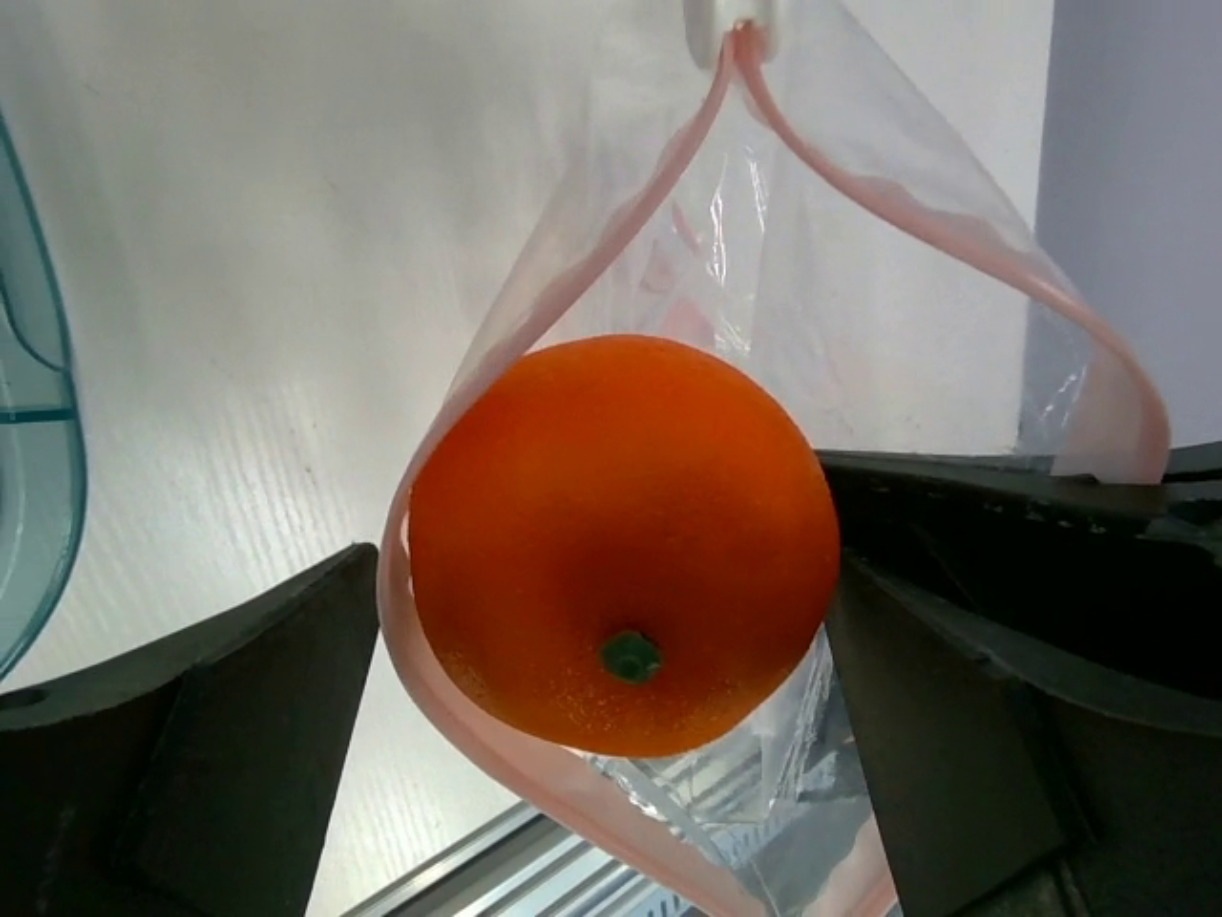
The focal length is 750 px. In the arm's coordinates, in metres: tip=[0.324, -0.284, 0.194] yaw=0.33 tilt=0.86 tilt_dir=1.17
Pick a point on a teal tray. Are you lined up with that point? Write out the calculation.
Teal tray: at (41, 421)
Where the gripper would land if it went straight down: (604, 561)
Gap right in the picture ~ -0.086 m
Gap up in the picture ~ 0.022 m
Picture right, in the arm's axes = (cos(yaw), sin(yaw)) = (cos(0.33), sin(0.33)) = (0.946, 0.324)
Picture up, in the arm's axes = (-sin(yaw), cos(yaw)) = (-0.324, 0.946)
Move = gap right * picture right + gap up * picture up = -0.086 * (0.946, 0.324) + 0.022 * (-0.324, 0.946) = (-0.088, -0.007) m
Target = tip + move = (0.324, -0.284) + (-0.088, -0.007) = (0.236, -0.291) m
Distance to move = sqrt((-0.088)**2 + (-0.007)**2) = 0.088 m
Lined up (within 0.02 m)? 0.088 >= 0.02, so no
